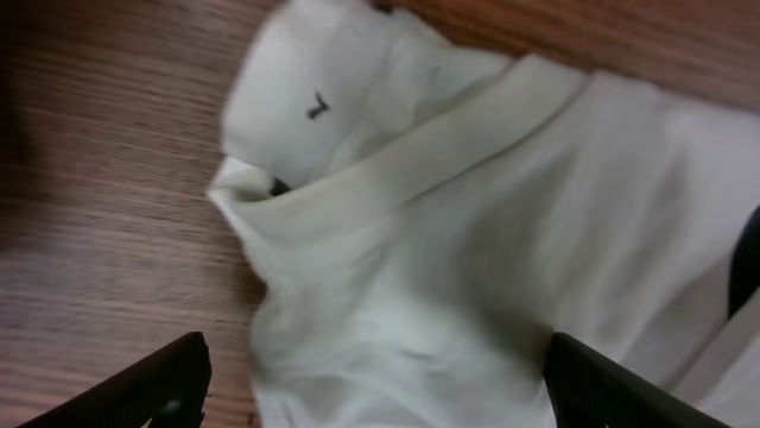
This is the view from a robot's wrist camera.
Question: fingertips—the white cloth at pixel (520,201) distance?
Answer: 51 mm.

